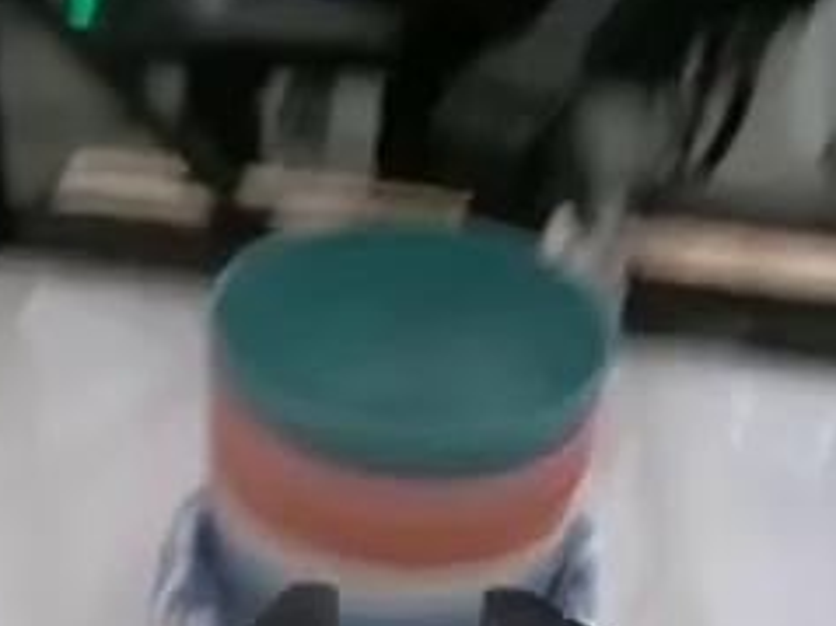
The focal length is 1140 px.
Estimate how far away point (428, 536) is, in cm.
41.0
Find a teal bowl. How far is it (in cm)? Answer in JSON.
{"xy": [411, 347], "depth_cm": 48.3}
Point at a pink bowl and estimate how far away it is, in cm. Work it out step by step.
Location: (404, 522)
Endpoints: (210, 462), (571, 503)
Span in the image = sqrt((571 - 210)^2 + (503 - 462)^2) = 363 px
Actual span ≈ 13.8 cm
Depth = focal length * actual span / span in the image = 1140 * 13.8 / 363 = 43.3 cm
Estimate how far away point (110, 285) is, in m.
0.856
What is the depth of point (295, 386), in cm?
46.0
